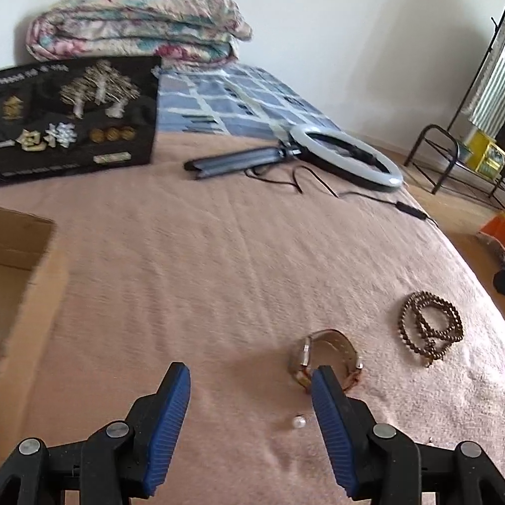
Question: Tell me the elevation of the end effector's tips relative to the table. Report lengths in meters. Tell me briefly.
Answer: The drop is 0.086 m.

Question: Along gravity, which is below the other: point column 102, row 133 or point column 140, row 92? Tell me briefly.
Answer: Point column 102, row 133 is lower.

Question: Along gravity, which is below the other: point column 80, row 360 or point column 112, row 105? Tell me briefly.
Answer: It's point column 80, row 360.

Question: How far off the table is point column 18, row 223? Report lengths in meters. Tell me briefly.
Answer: It's 0.055 m up.

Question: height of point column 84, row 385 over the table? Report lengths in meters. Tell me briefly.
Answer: Its height is 0.000 m.

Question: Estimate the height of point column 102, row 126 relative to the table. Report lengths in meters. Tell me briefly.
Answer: It's 0.059 m up.

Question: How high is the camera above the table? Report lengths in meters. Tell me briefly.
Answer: It's 0.205 m up.

